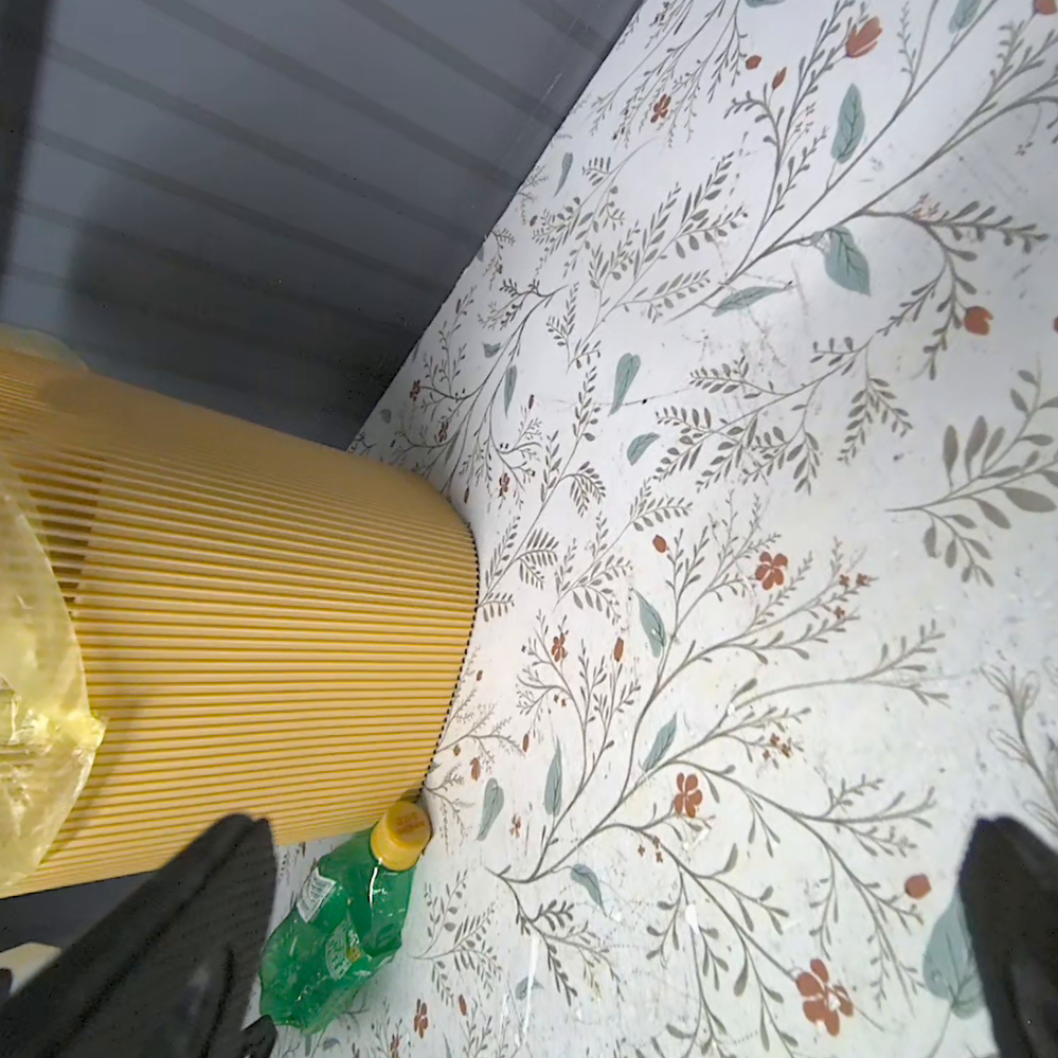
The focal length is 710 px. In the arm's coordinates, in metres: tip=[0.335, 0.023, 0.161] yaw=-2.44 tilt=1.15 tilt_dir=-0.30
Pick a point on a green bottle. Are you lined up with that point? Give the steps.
Green bottle: at (334, 943)
Going straight down, the gripper lands at: (1056, 813)
Error right in the picture ≈ -0.406 m
Error up in the picture ≈ -0.073 m
Picture right, in the arm's axes = (cos(yaw), sin(yaw)) = (cos(-2.44), sin(-2.44)) = (-0.764, -0.645)
Picture up, in the arm's axes = (-sin(yaw), cos(yaw)) = (0.645, -0.764)
Move = error right × picture right + error up × picture up = -0.406 × (-0.764, -0.645) + (-0.073) × (0.645, -0.764) = (0.263, 0.318) m
New position = tip + move = (0.335, 0.023) + (0.263, 0.318) = (0.598, 0.341) m
Length of the move = √(0.263² + 0.318²) = 0.413 m
Lined up (within 0.02 m)? 0.413 ≥ 0.02, so no
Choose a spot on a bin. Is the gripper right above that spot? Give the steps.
Bin: at (37, 620)
Going straight down, the gripper lands at: (1056, 813)
Error right in the picture ≈ -0.289 m
Error up in the picture ≈ 0.067 m
Picture right, in the arm's axes = (cos(yaw), sin(yaw)) = (cos(-2.44), sin(-2.44)) = (-0.764, -0.645)
Picture up, in the arm's axes = (-sin(yaw), cos(yaw)) = (0.645, -0.764)
Move = error right × picture right + error up × picture up = -0.289 × (-0.764, -0.645) + 0.067 × (0.645, -0.764) = (0.264, 0.135) m
New position = tip + move = (0.335, 0.023) + (0.264, 0.135) = (0.599, 0.158) m
Length of the move = √(0.264² + 0.135²) = 0.297 m
Lined up (within 0.02 m)? 0.297 ≥ 0.02, so no
